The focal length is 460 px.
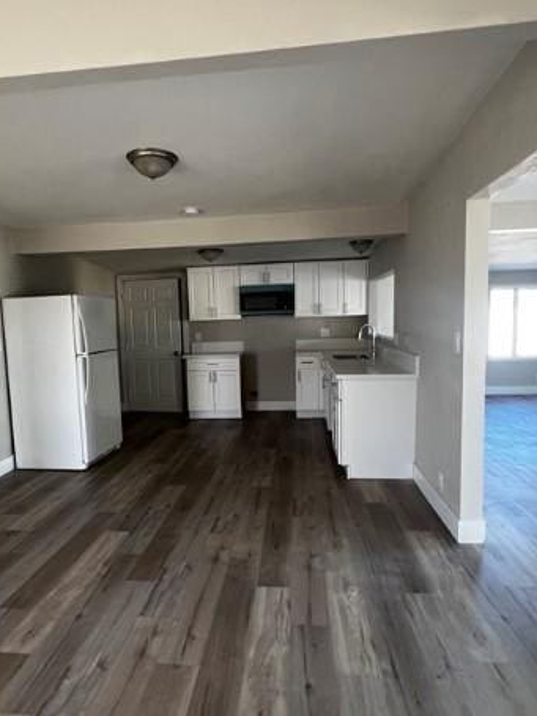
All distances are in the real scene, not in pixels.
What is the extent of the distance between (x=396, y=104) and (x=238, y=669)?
8.77 feet

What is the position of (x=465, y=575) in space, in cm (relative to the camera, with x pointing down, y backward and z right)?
(118, -254, 105)

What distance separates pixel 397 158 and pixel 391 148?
200mm

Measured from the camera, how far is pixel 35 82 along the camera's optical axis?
1.58 m

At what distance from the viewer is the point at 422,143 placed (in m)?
2.95

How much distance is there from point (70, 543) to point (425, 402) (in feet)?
9.13

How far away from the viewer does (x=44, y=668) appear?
5.84 feet

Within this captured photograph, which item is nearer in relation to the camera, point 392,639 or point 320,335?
point 392,639

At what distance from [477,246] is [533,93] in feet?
2.94

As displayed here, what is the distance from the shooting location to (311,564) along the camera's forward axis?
2621mm

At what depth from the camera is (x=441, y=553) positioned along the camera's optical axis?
2.77 metres

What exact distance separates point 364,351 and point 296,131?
14.0 feet

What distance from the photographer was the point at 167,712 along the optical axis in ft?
5.18

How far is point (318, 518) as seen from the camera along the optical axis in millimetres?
3246

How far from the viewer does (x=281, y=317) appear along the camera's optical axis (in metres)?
7.09

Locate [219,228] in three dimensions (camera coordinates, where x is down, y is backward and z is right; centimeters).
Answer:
(-124, -453, -50)

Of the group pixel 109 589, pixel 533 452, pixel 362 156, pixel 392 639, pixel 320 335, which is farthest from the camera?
pixel 320 335

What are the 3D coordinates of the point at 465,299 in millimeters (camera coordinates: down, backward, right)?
(-327, -2795, 1127)

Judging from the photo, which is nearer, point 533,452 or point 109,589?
point 109,589

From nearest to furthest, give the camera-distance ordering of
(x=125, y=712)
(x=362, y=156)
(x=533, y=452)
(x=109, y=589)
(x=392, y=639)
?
1. (x=125, y=712)
2. (x=392, y=639)
3. (x=109, y=589)
4. (x=362, y=156)
5. (x=533, y=452)

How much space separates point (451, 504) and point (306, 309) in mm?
4005

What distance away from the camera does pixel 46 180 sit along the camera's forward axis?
3261 millimetres
